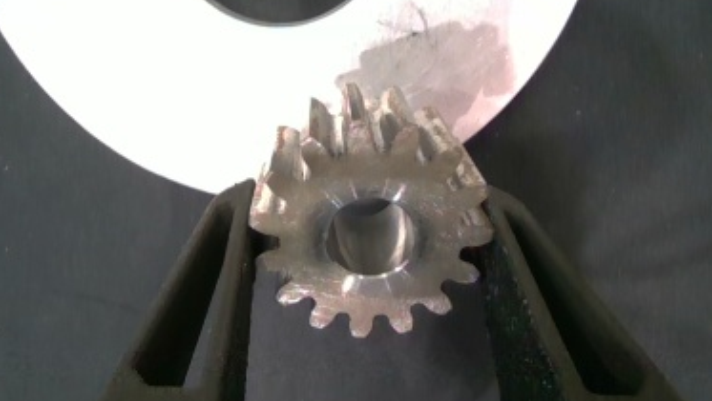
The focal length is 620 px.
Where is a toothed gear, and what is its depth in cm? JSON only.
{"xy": [390, 253], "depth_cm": 11.5}
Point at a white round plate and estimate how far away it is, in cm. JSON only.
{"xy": [178, 79], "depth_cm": 14.6}
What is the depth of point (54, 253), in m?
0.17
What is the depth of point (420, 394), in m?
0.20
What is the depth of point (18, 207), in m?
0.17
